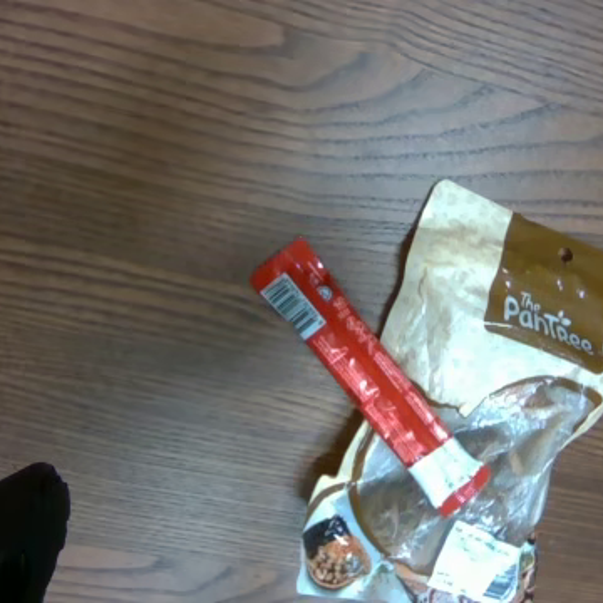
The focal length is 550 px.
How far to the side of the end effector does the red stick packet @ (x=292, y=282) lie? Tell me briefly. My estimate is 0.027 m left.
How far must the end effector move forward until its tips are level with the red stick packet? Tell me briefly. The red stick packet is 0.171 m ahead.
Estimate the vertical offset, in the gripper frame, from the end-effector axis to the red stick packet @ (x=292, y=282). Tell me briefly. It's 0.035 m down.
